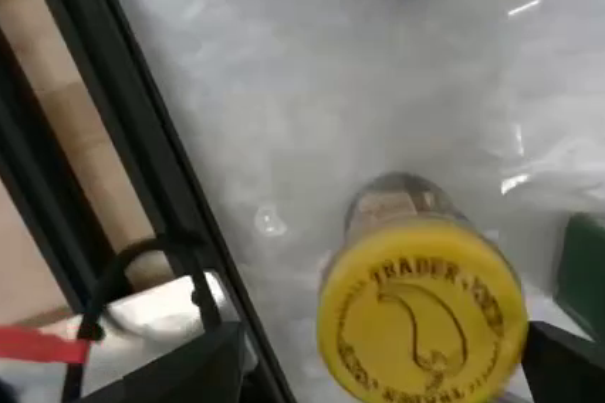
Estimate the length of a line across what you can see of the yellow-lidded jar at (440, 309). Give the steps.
Real size ≈ 4.8 cm
Edge pixels: (327, 265), (524, 342)
Size in pixels = √((524 − 327)² + (342 − 265)²) = 212 px
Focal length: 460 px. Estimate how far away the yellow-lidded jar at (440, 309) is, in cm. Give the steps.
Distance from the camera = focal length × real size ÷ size in pixels = 460 × 4.8 ÷ 212 = 10.4 cm
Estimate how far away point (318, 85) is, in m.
0.194
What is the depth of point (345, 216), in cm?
20.9
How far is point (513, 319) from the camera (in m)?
0.102
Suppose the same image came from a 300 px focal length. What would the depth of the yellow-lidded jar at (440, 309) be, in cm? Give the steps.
Distance from the camera = focal length × real size ÷ size in pixels = 300 × 4.8 ÷ 212 = 6.8 cm
